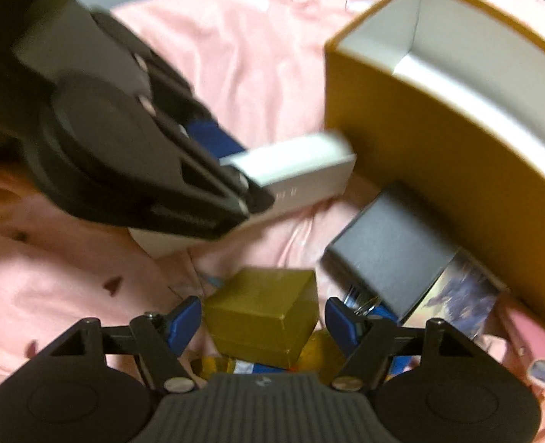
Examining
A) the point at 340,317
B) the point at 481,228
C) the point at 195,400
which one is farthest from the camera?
the point at 481,228

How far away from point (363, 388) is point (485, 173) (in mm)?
136

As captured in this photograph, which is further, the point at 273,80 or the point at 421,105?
the point at 273,80

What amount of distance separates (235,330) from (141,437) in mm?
90

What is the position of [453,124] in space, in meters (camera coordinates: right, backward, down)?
(0.093, -0.120, -0.051)

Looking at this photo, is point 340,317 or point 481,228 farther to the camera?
point 481,228

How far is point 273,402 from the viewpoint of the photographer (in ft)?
0.165

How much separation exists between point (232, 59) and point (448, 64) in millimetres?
257

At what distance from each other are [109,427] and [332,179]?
18.6 centimetres

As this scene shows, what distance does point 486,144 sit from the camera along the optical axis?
0.111m

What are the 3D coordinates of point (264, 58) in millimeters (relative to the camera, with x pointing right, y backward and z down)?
(-7, -254, -163)

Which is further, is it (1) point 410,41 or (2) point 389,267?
(1) point 410,41

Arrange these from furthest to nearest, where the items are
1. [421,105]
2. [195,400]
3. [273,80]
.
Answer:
[273,80] → [421,105] → [195,400]

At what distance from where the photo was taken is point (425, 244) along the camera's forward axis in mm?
180

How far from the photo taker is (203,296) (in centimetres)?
19.7

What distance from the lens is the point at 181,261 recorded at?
198mm

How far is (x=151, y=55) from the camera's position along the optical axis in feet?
0.419

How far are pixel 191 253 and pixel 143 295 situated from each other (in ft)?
0.155

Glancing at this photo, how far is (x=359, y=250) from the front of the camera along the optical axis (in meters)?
0.186

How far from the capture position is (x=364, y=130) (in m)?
0.178

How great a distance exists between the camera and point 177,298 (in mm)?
189

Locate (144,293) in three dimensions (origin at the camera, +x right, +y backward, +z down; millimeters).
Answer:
(-87, -179, 49)

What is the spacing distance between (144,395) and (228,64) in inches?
10.11
